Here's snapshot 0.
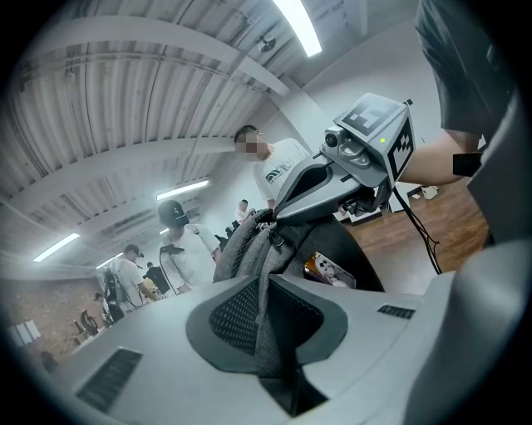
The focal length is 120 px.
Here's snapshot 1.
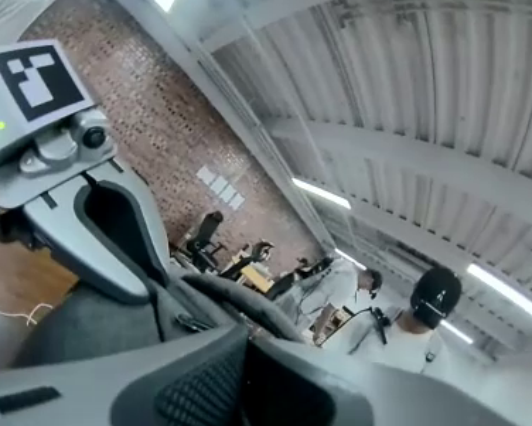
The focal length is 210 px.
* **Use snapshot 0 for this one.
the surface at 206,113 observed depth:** 1.7 m
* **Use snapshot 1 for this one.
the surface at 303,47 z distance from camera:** 1.9 m
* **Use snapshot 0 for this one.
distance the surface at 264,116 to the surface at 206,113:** 1.3 m
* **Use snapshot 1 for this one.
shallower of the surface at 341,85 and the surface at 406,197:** The surface at 341,85
